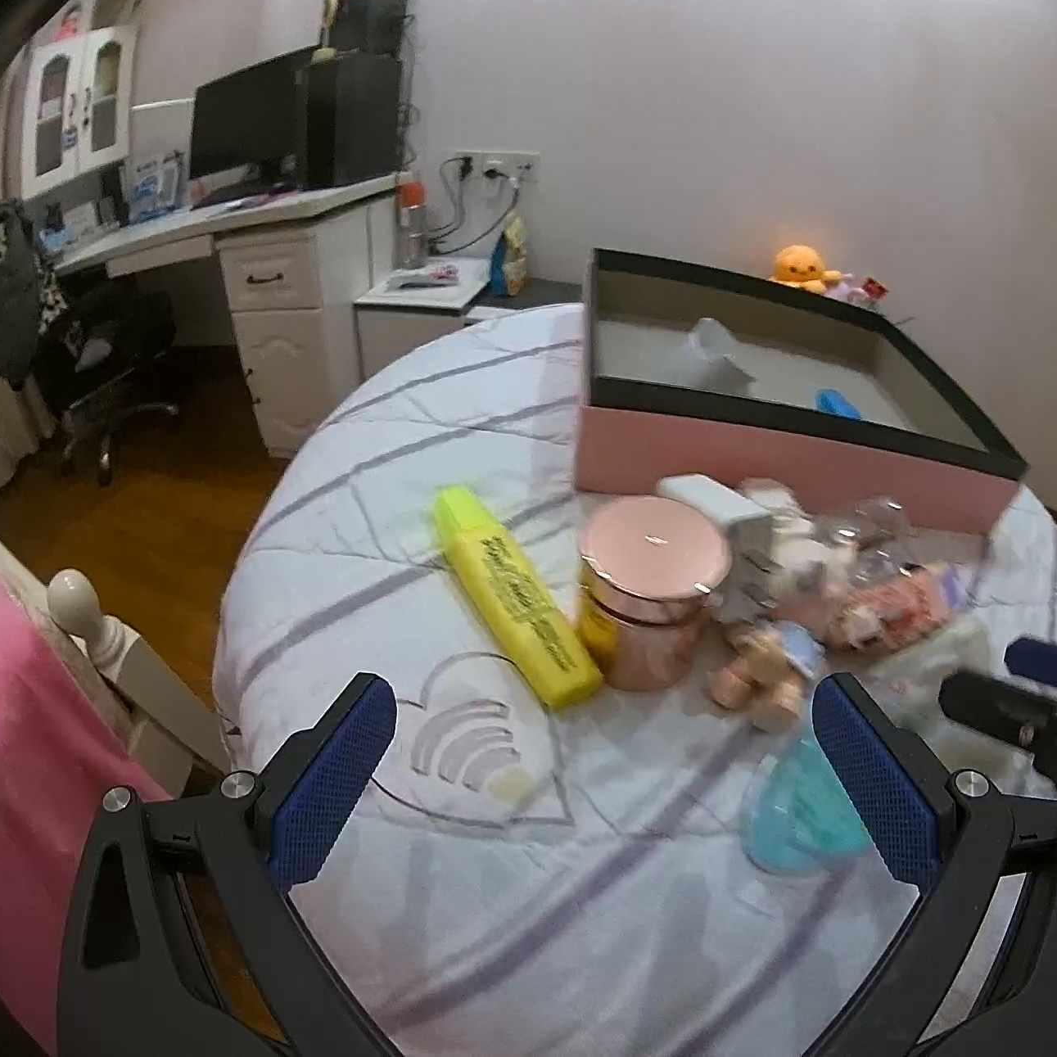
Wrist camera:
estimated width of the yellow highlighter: 0.024 meters
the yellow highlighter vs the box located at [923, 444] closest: the yellow highlighter
